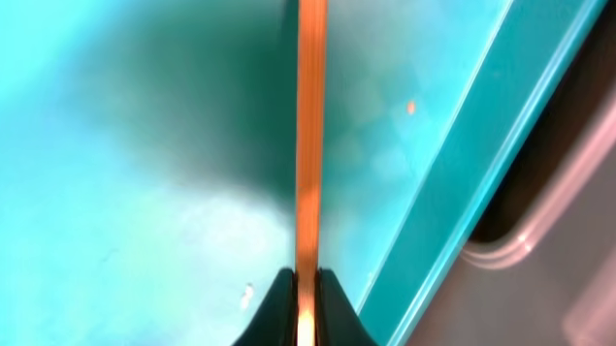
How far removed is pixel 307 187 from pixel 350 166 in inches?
0.92

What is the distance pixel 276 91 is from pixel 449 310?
0.429ft

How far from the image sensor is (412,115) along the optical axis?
10.5 centimetres

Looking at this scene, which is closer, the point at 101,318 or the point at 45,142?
the point at 45,142

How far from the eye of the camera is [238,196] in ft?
0.35

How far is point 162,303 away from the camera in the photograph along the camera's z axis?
0.406 feet

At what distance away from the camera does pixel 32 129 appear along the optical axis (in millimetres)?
93

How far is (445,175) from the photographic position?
0.11m

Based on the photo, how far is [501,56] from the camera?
101 millimetres

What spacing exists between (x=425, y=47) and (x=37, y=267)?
153 millimetres

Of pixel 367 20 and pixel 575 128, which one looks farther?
pixel 575 128

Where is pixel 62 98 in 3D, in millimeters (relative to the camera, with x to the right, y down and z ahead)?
(-72, -22, 90)

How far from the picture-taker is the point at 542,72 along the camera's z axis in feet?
0.32

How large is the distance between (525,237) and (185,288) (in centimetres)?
14.5

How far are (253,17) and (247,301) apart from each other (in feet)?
0.34

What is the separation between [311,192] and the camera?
3.68 inches

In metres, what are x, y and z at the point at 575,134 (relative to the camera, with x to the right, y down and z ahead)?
(0.101, -0.015, 0.119)

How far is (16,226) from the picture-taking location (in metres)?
0.10

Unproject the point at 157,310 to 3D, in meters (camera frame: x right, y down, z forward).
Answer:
(-0.060, 0.055, 0.125)

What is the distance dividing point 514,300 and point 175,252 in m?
0.15

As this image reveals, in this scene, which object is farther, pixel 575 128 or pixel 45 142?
pixel 575 128
